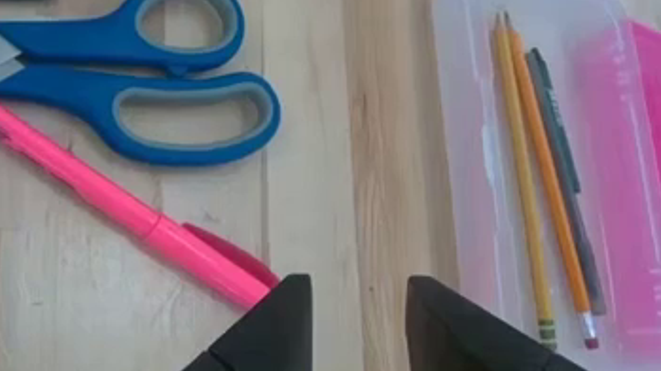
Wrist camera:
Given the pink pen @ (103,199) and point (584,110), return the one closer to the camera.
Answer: the pink pen @ (103,199)
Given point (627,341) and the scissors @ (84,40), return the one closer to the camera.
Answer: the scissors @ (84,40)
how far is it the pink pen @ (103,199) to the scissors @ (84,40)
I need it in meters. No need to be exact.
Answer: 0.05 m
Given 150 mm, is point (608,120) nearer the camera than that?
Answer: no
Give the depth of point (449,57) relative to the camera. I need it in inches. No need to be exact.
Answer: 12 in
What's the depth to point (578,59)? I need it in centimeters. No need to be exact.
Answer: 39 cm
